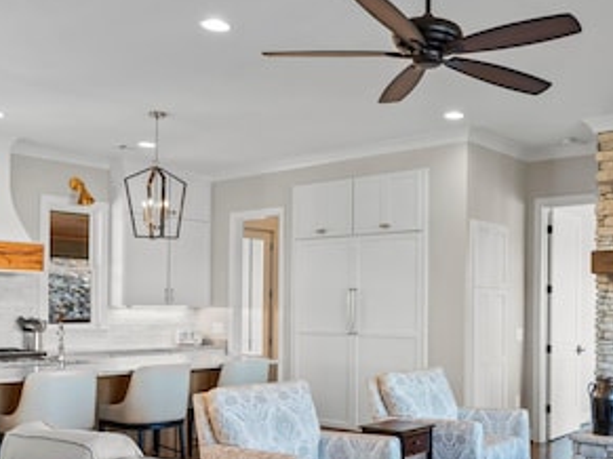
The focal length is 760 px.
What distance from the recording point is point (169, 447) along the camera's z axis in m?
6.46

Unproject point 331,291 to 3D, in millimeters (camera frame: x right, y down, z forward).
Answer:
(256, 596, 7304)

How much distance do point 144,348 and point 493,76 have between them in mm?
5818

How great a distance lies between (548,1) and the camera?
3.64 meters

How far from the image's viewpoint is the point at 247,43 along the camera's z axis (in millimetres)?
4554

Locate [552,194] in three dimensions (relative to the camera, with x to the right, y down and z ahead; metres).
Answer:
(2.28, -0.33, 6.84)

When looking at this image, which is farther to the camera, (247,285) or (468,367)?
(247,285)

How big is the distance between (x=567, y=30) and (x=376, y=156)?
4218 millimetres

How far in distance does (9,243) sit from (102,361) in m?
1.48

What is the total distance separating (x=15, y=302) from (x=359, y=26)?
4.93 metres

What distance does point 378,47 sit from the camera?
4.46 metres

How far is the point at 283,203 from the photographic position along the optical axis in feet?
26.0

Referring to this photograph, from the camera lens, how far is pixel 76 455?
2.16 metres

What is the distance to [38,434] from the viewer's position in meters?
2.39

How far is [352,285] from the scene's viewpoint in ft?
23.4

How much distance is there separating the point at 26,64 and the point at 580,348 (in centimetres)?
527

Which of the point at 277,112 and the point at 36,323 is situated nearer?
the point at 277,112

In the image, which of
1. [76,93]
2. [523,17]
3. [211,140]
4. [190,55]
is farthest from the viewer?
[211,140]

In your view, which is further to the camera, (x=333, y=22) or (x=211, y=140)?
(x=211, y=140)

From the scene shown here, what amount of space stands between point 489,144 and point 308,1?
3.08m

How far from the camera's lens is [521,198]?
22.7 ft

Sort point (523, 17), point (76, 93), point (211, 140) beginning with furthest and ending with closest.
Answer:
point (211, 140)
point (76, 93)
point (523, 17)

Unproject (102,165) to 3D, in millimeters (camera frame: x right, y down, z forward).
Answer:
(-2017, -626, 8368)
